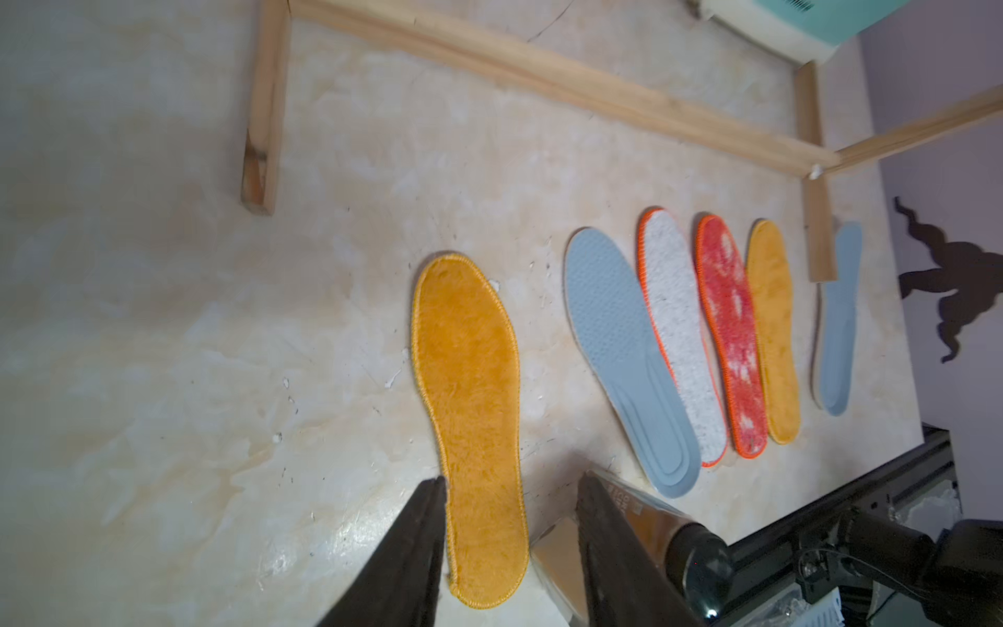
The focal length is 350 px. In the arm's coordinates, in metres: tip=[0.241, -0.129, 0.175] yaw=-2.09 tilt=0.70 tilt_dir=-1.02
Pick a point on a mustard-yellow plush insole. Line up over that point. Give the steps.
Mustard-yellow plush insole: at (470, 402)
Where the gripper would land: (416, 405)
Gap right in the picture ≈ 0.038 m
Gap up in the picture ≈ 0.001 m
Picture right, in the arm's axes = (cos(yaw), sin(yaw)) = (cos(-2.09), sin(-2.09)) = (-0.496, -0.868)
Picture up, in the arm's axes = (-sin(yaw), cos(yaw)) = (0.868, -0.496)
Move = gap right × picture right + gap up × picture up = 0.038 × (-0.496, -0.868) + 0.001 × (0.868, -0.496) = (-0.018, -0.033) m
Target = tip + move = (0.241, -0.129) + (-0.018, -0.033) = (0.223, -0.162) m
Distance to move = √((-0.018)² + (-0.033)²) = 0.038 m
Lined up before the move (within 0.02 m)? 0.038 ≥ 0.02, so no
